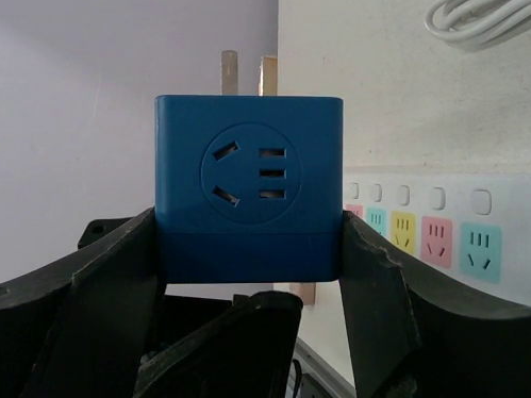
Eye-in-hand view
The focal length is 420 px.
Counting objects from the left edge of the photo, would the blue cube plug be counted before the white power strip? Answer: yes
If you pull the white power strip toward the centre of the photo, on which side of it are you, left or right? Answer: left
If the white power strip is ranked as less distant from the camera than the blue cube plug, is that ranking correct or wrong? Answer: wrong
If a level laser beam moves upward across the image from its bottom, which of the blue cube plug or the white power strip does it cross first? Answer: the white power strip
